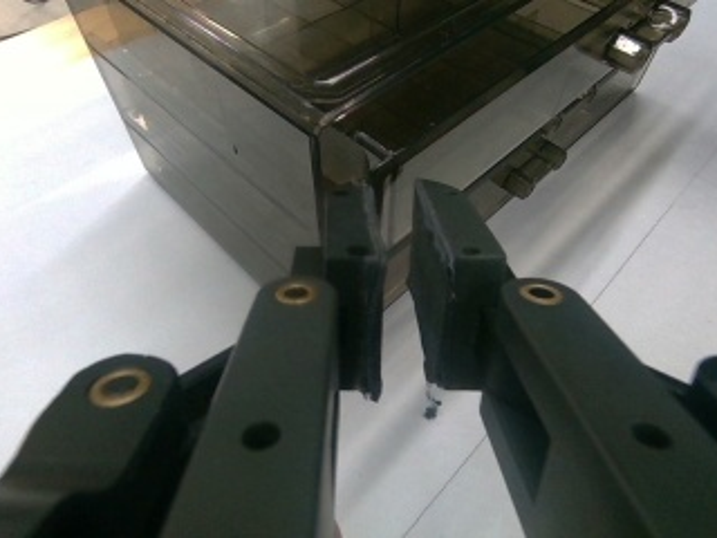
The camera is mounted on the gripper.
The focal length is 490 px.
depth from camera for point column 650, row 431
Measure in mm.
53 millimeters
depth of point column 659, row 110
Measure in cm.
26.4 centimeters
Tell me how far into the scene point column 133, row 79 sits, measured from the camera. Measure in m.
0.160 meters
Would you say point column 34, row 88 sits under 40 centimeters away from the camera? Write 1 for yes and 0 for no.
1
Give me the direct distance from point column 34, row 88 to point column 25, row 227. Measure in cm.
10.7 centimeters
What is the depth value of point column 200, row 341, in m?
0.183 meters
